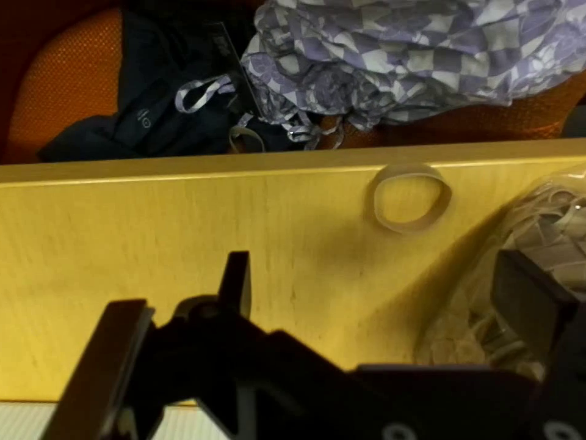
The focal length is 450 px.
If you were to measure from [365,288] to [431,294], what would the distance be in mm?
43

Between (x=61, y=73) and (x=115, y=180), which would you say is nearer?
(x=115, y=180)

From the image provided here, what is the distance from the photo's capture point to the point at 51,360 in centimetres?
31.2

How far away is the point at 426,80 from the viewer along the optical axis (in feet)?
0.874

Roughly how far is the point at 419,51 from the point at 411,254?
116mm

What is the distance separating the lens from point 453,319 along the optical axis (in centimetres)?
24.6

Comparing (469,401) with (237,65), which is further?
(237,65)

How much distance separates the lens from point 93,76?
1.673 feet

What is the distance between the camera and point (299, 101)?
39.2 cm

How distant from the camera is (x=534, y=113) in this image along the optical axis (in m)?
0.312

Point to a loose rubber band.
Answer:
(411,226)

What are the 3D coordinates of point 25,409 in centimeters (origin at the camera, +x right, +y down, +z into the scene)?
(-19.2, 13.6, 32.3)

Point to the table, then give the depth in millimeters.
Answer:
(88, 256), 271 millimeters

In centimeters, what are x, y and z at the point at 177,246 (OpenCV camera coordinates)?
(-6.9, 1.6, 26.8)

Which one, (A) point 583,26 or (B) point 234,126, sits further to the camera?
(B) point 234,126

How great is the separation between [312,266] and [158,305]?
4.07 inches

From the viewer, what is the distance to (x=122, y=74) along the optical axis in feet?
1.594

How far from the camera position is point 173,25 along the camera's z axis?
0.442m

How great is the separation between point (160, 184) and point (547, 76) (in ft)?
0.696
